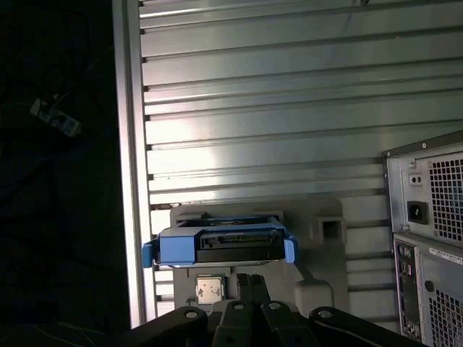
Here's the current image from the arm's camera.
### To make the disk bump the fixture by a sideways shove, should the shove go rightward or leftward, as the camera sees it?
rightward

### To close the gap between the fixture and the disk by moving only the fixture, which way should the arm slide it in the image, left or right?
left

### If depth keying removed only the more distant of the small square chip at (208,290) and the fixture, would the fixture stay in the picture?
yes

